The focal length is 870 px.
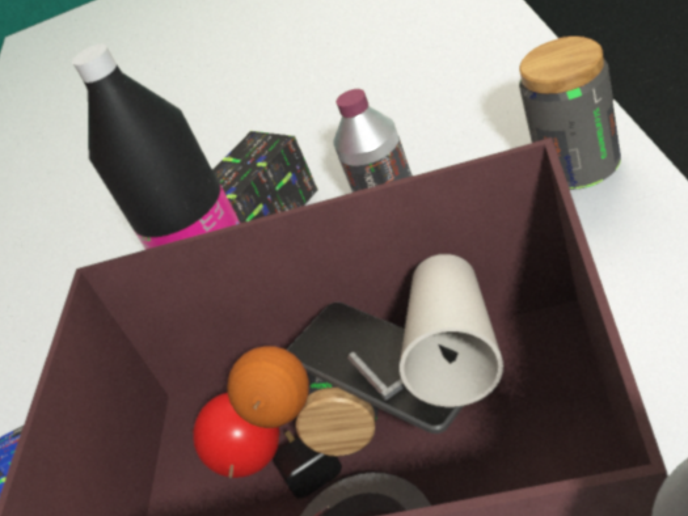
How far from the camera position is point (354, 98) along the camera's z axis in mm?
846

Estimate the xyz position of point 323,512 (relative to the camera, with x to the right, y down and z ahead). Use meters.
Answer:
(-0.015, 0.185, 0.631)

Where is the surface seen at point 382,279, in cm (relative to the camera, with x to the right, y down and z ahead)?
(3.2, 1.8, 73.6)

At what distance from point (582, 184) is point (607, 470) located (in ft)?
1.060

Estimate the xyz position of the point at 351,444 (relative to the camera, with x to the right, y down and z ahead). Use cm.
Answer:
(0.6, 14.3, 66.5)

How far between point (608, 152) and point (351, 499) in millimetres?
419

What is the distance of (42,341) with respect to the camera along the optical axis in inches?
38.06

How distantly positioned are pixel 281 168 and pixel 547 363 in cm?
38.3

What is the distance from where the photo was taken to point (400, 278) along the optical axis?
735 millimetres

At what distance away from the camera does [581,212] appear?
839 mm

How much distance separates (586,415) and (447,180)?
0.208 meters

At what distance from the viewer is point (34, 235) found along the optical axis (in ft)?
3.766

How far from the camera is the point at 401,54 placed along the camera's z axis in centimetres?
118.7

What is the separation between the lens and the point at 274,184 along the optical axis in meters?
0.950

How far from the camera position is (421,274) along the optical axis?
0.657 m

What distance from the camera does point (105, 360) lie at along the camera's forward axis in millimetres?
728
